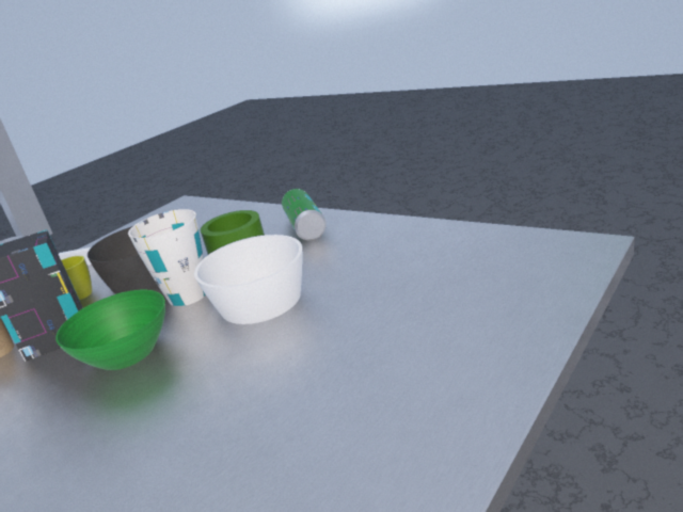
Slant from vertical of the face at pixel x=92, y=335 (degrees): 34
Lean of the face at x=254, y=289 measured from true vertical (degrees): 12
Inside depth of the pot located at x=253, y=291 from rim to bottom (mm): 58
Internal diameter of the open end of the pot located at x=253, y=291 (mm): 140
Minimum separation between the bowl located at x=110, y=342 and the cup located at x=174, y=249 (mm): 34
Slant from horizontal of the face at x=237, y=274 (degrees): 74
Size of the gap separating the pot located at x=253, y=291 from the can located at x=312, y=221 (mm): 105
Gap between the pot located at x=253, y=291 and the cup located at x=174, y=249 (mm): 15
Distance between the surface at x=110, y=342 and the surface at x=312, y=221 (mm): 384
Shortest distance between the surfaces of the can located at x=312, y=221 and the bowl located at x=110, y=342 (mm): 260
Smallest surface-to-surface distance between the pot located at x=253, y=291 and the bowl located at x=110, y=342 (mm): 47
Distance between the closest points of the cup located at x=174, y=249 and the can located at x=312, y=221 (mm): 162
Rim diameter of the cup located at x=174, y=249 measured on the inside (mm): 91
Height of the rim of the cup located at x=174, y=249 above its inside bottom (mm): 113
